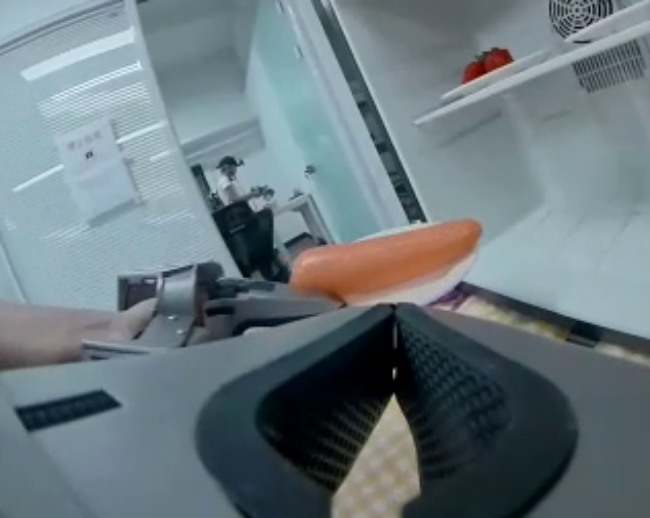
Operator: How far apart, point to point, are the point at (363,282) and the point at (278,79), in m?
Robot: Roughly 2.349 m in a straight line.
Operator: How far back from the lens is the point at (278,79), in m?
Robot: I'd estimate 2.130 m.
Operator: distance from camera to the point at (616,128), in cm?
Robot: Around 23.7 cm.
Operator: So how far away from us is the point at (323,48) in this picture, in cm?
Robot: 155.0 cm or so.
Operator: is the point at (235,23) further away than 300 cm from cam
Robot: no
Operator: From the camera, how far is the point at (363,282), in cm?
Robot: Its depth is about 25.6 cm.
